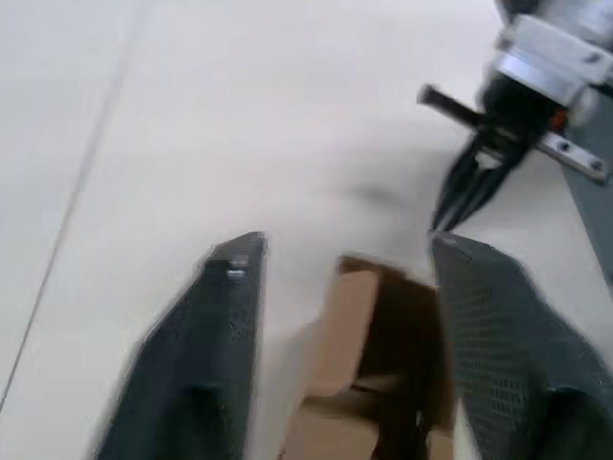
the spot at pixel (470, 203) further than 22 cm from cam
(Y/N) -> Y
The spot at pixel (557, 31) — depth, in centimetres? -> 24.1 cm
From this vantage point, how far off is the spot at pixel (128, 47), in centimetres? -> 40.6 cm
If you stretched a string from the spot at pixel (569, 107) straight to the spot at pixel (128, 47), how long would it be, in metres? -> 0.356 m
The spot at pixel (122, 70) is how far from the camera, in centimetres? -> 38.9 cm
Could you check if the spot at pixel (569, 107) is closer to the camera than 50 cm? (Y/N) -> Y
